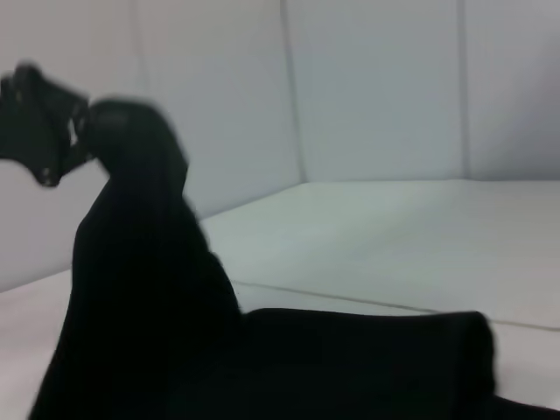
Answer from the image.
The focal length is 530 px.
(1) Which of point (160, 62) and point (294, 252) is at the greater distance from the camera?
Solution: Point (160, 62).
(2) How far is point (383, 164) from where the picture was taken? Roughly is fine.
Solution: Around 114 cm.
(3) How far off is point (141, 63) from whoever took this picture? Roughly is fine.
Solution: Around 94 cm.
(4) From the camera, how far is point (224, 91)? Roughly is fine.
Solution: Around 109 cm.
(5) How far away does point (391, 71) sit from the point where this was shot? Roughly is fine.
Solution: Around 107 cm.
